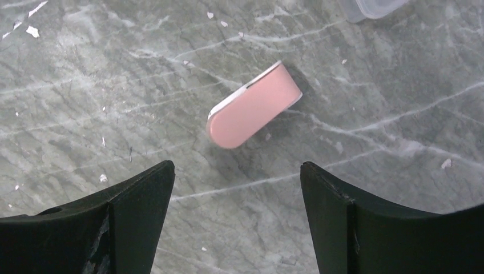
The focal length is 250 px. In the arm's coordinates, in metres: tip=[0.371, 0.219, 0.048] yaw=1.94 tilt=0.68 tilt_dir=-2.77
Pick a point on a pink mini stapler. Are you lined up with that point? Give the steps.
Pink mini stapler: pixel (266, 96)
Where the gripper would land if lowered straight down: (239, 151)
Error right in the image ≈ 0.017 m
Error up in the image ≈ 0.042 m
Image right, in the arm's axes = (cos(yaw), sin(yaw)) = (cos(1.94), sin(1.94)) = (-0.361, 0.933)
Image up, in the arm's axes = (-sin(yaw), cos(yaw)) = (-0.933, -0.361)
Move = error right × image right + error up × image up = 0.017 × (-0.361, 0.933) + 0.042 × (-0.933, -0.361) = (-0.045, 0.001) m
Goal = tip + move = (0.371, 0.219) + (-0.045, 0.001) = (0.326, 0.220) m
Distance to move = √((-0.045)² + 0.001²) = 0.045 m
Lined up (within 0.02 m)? 0.045 ≥ 0.02, so no
